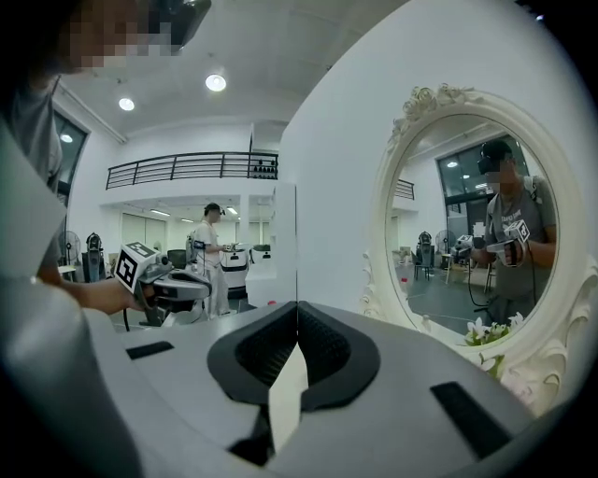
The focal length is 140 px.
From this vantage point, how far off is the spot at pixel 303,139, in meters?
1.33

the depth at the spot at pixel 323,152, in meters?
0.87

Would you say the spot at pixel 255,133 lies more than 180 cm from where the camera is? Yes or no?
Yes

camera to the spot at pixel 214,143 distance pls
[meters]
3.41

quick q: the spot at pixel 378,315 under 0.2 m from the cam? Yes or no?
No

